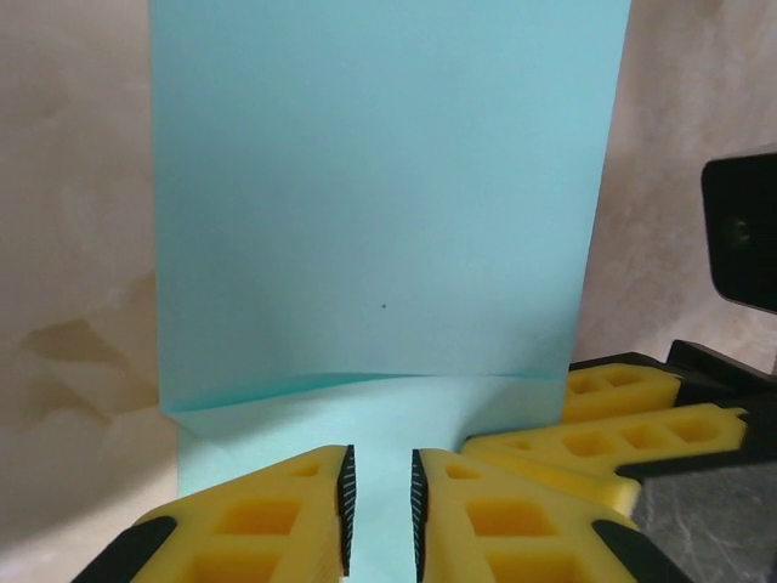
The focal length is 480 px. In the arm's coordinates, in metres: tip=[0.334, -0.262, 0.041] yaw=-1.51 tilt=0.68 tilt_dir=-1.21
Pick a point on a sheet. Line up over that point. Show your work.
Sheet: at (389, 219)
Spot straight below the gripper: (317, 417)
Offset right in the image ≈ 0.020 m
Offset up in the image ≈ 0.046 m
Image right, in the arm's axes = (cos(yaw), sin(yaw)) = (cos(-1.51), sin(-1.51)) = (0.061, -0.998)
Image up, in the arm's axes = (-sin(yaw), cos(yaw)) = (0.998, 0.061)
Move = offset right × image right + offset up × image up = 0.020 × (0.061, -0.998) + 0.046 × (0.998, 0.061) = (0.047, -0.017) m
Target = tip + move = (0.334, -0.262) + (0.047, -0.017) = (0.381, -0.279) m
Distance to move = √(0.047² + (-0.017)²) = 0.050 m
Lined up to begin with (within 0.02 m)? 0.050 ≥ 0.02, so no
